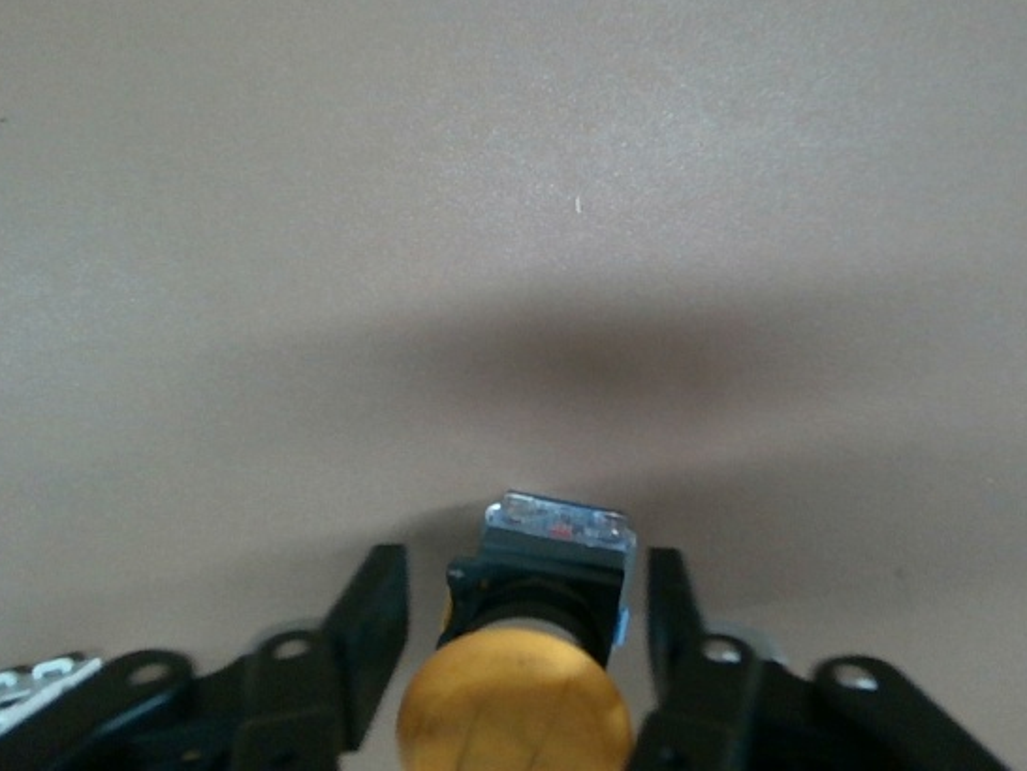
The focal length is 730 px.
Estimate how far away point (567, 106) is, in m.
0.181
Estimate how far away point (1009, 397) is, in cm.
18.1
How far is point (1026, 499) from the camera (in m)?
0.183
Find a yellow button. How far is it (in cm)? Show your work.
Pixel: (506, 700)
Edge pixels: (403, 699), (623, 699)
Apparent size = 623 - 403 = 220 px
Physical size ≈ 3.6 cm
Depth = focal length × physical size / apparent size = 730 × 3.6 / 220 = 11.9 cm
